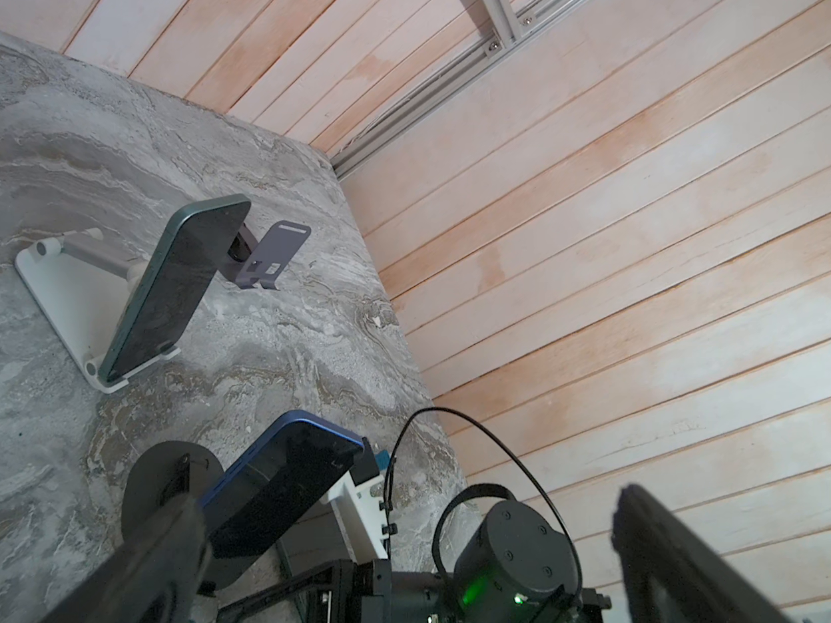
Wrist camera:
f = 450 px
Euclidean distance to the white stand at [58, 295] from fingertips: 34.1 cm
